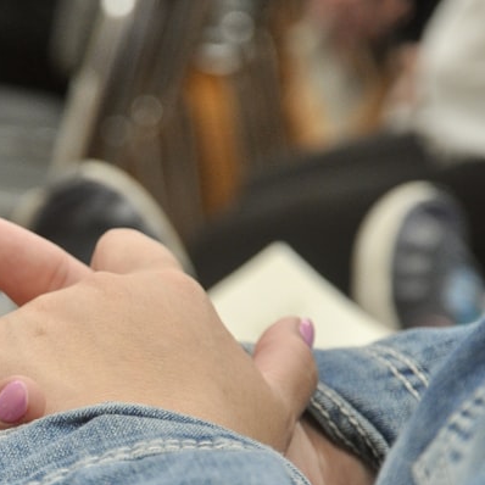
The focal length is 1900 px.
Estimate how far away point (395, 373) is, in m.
0.837
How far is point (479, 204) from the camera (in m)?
1.855
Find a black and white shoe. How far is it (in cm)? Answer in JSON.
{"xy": [417, 261], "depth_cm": 145.5}
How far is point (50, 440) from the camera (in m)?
0.710
